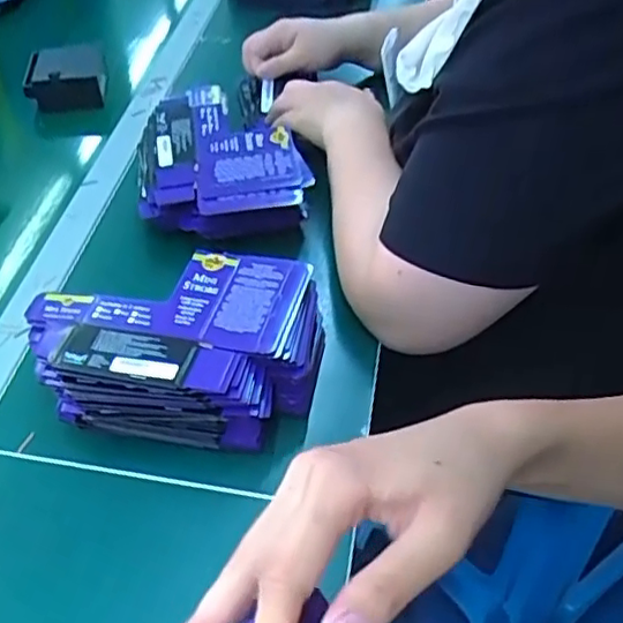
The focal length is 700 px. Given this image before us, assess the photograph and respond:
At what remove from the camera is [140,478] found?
49.8 cm

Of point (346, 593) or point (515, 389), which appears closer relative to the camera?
point (346, 593)

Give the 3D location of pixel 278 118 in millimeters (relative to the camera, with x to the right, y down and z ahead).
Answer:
(-37, -197, 755)

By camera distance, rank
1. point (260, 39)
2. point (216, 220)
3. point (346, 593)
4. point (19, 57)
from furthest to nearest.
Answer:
point (19, 57) > point (260, 39) > point (216, 220) > point (346, 593)

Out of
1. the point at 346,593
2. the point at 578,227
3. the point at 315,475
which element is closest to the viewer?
the point at 346,593

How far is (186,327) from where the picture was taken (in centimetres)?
51.2

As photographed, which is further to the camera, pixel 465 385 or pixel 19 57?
pixel 19 57

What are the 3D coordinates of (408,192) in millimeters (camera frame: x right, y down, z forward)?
(69, -85, 538)

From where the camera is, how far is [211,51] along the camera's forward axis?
0.934m

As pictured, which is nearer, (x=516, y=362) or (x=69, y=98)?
(x=516, y=362)

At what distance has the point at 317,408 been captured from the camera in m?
0.577

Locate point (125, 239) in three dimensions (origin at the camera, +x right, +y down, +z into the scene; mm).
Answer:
(-210, -78, 778)

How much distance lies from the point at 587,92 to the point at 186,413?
0.321 meters

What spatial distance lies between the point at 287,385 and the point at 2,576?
24.1 centimetres

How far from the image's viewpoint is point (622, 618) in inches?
42.63

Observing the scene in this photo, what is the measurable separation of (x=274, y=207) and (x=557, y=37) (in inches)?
10.25

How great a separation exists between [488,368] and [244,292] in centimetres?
27.6

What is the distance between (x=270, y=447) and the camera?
516 millimetres

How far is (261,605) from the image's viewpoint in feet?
0.726

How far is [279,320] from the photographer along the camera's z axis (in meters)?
0.512

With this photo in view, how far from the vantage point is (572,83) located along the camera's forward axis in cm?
45.3

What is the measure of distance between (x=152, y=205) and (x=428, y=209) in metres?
0.274

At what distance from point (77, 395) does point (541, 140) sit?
35.4 cm
